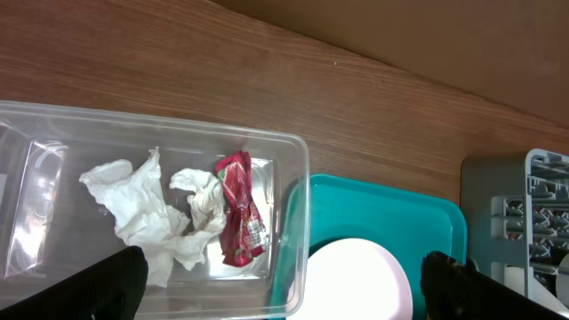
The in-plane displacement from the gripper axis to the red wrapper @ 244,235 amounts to 50mm to the left and 159mm down.
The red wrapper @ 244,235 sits 260mm from the gripper's fingertips.
